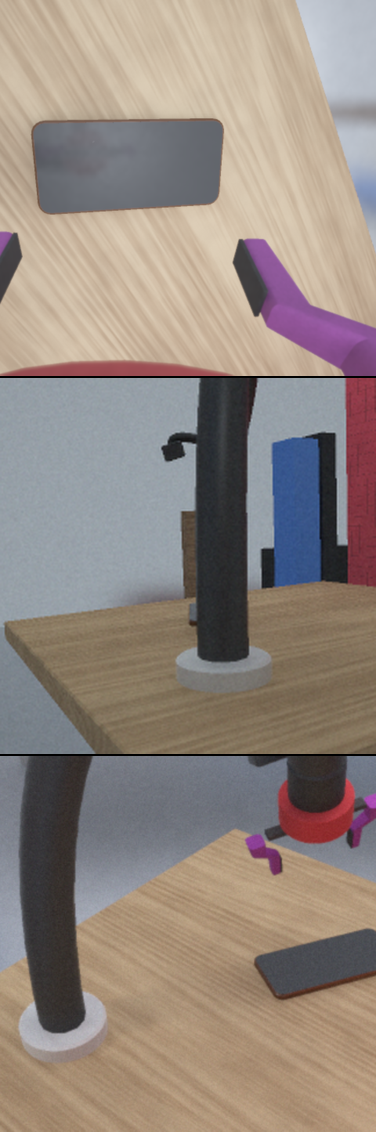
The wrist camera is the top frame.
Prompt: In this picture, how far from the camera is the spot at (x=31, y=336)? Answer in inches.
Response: Depth: 9.7 in.

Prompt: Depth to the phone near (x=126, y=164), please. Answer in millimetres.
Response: It's 229 mm away.

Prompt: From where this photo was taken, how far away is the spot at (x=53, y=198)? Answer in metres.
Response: Maybe 0.215 m.

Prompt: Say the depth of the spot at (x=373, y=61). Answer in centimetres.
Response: About 130.7 cm from the camera.

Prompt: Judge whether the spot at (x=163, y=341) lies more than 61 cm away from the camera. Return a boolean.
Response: false

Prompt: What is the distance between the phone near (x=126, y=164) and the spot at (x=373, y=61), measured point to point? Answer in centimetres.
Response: My estimate is 140.2 cm.

